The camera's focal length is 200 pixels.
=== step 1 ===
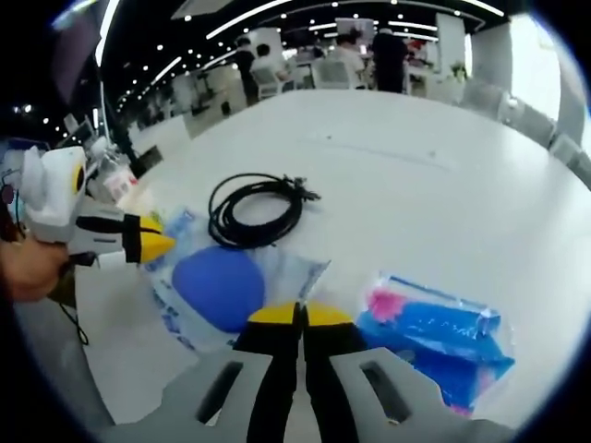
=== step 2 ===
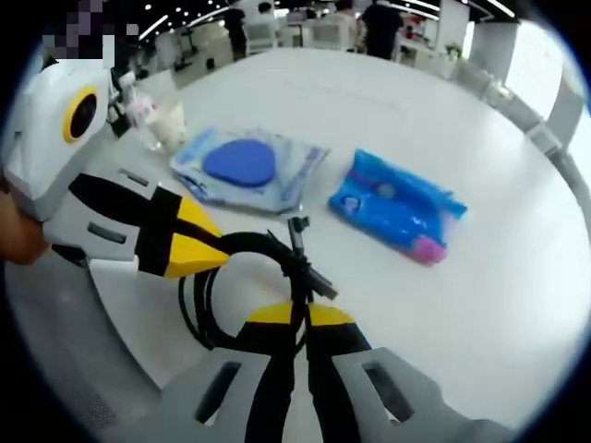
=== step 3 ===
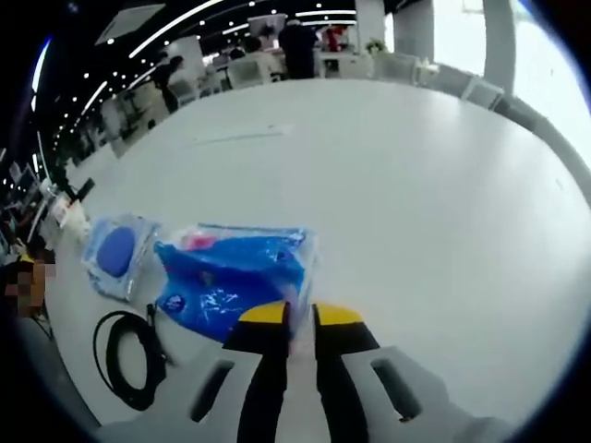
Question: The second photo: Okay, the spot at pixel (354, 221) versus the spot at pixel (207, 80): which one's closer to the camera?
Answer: the spot at pixel (354, 221)

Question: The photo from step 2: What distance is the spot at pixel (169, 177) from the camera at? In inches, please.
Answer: 10 inches

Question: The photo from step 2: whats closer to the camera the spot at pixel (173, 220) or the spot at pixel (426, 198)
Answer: the spot at pixel (173, 220)

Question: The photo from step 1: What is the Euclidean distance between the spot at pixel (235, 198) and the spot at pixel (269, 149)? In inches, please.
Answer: 7 inches

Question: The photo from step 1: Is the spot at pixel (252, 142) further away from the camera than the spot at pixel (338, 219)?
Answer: yes

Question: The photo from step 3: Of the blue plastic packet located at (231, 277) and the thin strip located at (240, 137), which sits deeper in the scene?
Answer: the thin strip

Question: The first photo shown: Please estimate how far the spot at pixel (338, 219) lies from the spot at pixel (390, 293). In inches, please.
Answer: 4 inches

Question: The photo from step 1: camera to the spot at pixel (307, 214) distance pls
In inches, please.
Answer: 9 inches

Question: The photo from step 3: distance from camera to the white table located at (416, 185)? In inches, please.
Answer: 8 inches

